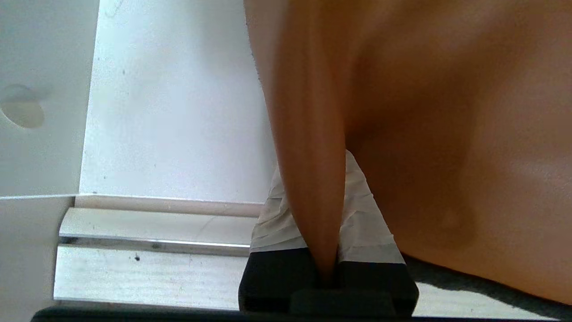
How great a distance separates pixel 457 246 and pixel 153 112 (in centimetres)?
20.6

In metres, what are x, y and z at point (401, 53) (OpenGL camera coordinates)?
(0.059, 0.057, -0.150)

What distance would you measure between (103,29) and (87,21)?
0.034 feet

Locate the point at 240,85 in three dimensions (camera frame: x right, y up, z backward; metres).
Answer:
(-0.031, 0.052, -0.190)

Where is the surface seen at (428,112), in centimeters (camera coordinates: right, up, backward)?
(7.8, 2.9, -16.0)

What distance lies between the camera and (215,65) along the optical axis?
0.619 feet

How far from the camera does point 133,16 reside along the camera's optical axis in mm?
185

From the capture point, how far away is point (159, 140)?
0.627 ft

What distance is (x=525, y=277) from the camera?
0.574 feet

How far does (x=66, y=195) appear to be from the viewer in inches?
7.00

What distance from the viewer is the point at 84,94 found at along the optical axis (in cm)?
17.7

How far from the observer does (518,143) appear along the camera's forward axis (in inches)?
6.39

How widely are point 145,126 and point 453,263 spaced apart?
0.211 metres

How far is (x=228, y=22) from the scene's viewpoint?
188mm

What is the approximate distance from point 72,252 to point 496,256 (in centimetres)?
26.0

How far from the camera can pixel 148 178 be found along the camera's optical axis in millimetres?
189

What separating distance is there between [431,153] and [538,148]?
0.060 meters

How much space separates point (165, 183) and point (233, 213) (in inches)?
1.93
